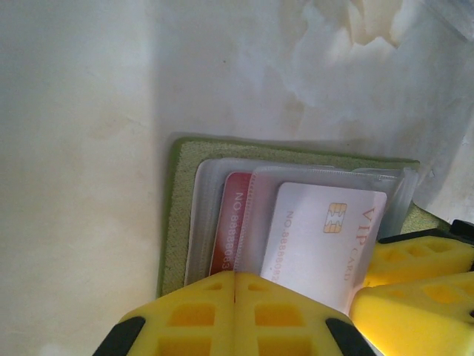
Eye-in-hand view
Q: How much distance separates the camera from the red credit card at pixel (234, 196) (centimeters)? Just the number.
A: 8.6
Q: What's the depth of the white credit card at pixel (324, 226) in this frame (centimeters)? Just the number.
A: 10.6
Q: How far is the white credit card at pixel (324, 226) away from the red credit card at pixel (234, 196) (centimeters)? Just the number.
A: 4.0
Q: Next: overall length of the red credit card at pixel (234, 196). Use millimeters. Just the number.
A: 32
